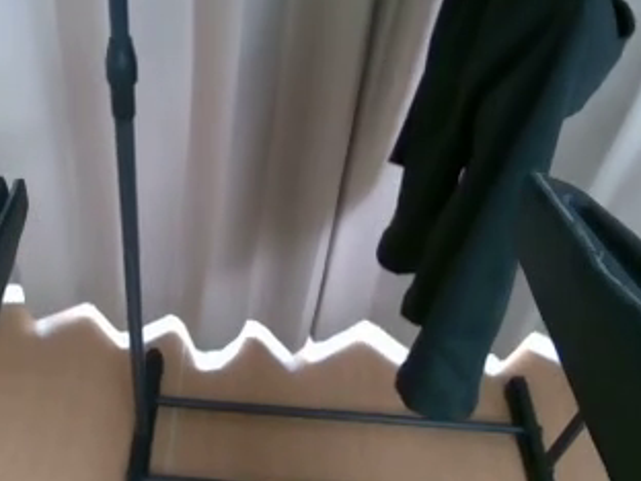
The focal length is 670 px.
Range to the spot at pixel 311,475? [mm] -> 1328 mm or so.
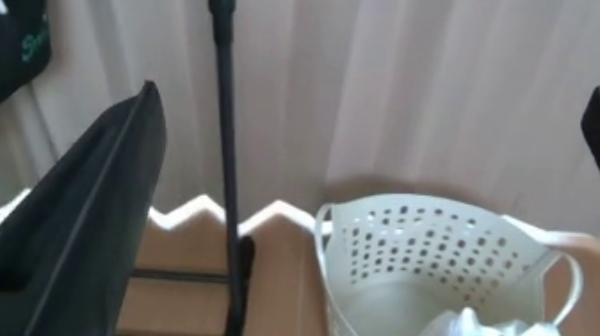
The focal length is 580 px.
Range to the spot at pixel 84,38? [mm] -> 1148 mm or so.
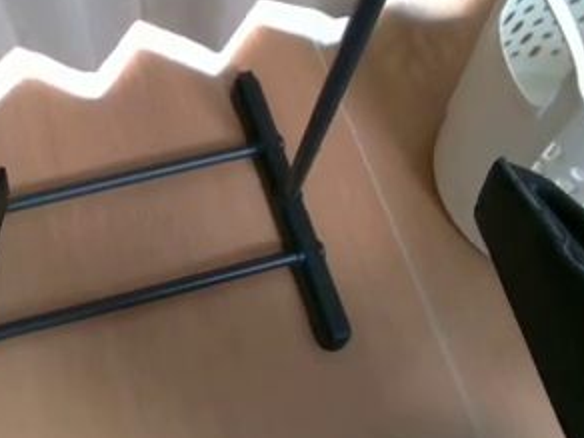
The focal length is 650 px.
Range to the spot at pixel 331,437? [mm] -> 820 mm or so.
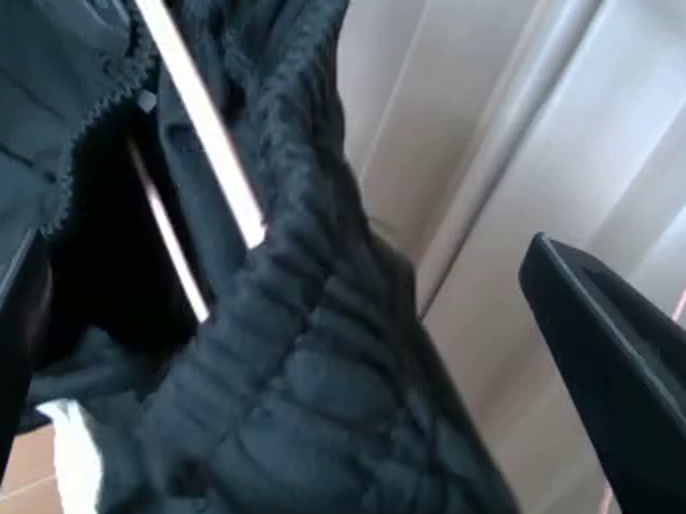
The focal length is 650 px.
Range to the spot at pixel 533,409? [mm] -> 952 mm or so.
